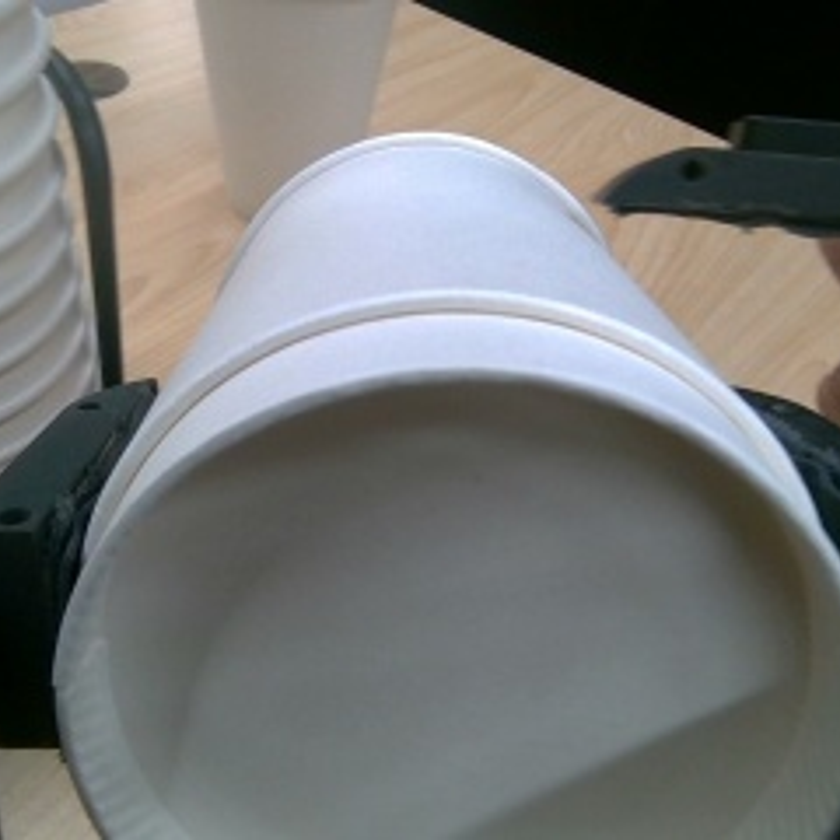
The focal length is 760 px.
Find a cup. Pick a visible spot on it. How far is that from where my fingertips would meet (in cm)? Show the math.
Where the fingertips would meet: at (413, 470), depth ~ 11.4 cm
Cup: at (295, 50), depth ~ 28.0 cm
Ahead = object depth - fingertip depth = 28.0 - 11.4 = 16.6 cm
Right of the fingertips ~ -2.9 cm
Down from the fingertips ~ -14.4 cm
Distance = sqrt(ahead**2 + right**2 + down**2) = sqrt(16.6**2 + (-2.9)**2 + (-14.4)**2) = 22.2 cm
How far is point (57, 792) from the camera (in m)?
0.188
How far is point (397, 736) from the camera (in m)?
0.077
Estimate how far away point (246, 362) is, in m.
0.069
